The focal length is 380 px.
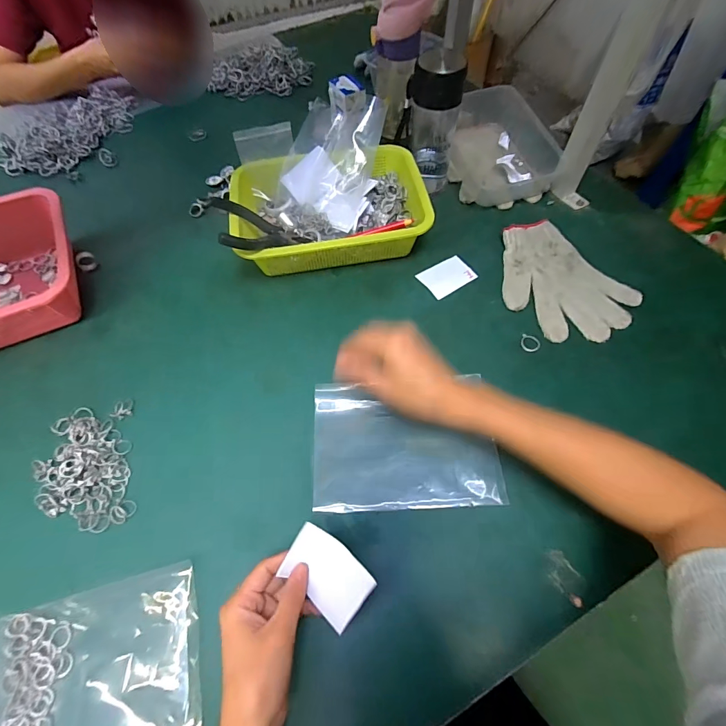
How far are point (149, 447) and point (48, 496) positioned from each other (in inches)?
4.03

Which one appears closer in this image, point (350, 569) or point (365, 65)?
point (350, 569)

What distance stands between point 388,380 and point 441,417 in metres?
0.056

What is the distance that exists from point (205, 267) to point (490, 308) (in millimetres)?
420

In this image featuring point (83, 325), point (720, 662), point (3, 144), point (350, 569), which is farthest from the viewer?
point (3, 144)

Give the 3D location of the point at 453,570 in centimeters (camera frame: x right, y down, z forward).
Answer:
(8.8, 20.3, 37.5)

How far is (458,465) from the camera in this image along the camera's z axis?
1.366 ft

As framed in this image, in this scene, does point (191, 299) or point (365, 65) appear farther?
point (365, 65)

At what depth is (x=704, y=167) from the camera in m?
1.241

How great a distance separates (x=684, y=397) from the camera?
1.478ft

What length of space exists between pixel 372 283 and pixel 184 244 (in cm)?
31.0

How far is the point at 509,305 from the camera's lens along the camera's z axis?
519mm

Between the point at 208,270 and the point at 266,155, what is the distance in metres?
0.186

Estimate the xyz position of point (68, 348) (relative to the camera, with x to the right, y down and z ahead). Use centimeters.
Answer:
(-39.1, -1.9, 51.0)

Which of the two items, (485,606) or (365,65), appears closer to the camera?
(485,606)

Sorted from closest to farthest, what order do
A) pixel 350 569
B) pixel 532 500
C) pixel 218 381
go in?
pixel 350 569, pixel 532 500, pixel 218 381

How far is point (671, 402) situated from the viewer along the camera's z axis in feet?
1.496

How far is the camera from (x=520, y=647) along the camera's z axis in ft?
1.102

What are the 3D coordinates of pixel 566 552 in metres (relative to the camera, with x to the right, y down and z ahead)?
(0.194, 0.181, 0.367)

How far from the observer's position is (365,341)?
343mm

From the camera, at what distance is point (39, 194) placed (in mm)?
536

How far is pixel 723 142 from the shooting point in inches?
47.90

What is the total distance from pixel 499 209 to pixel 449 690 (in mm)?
618
